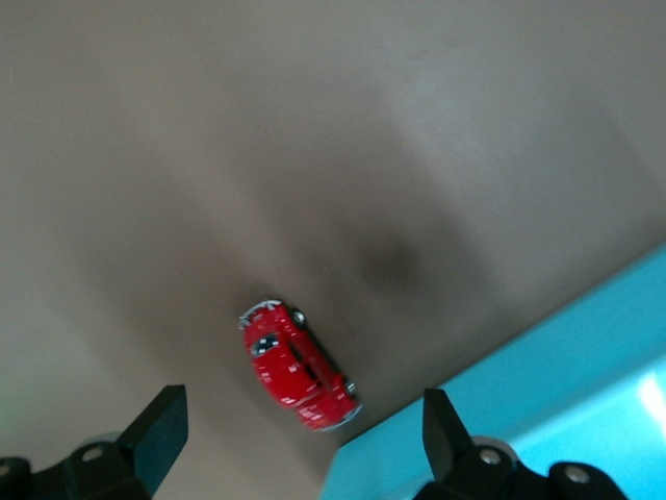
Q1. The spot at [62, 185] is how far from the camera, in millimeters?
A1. Its depth is about 312 millimeters.

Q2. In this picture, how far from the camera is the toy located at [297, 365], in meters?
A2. About 0.278 meters.

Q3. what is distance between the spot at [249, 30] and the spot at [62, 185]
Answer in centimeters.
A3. That's roughly 18.9 centimeters.

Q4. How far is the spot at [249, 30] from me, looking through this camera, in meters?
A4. The depth is 0.260 meters.

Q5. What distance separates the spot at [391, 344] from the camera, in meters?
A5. Roughly 0.301 meters from the viewpoint.

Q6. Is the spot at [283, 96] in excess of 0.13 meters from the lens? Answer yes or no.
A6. yes

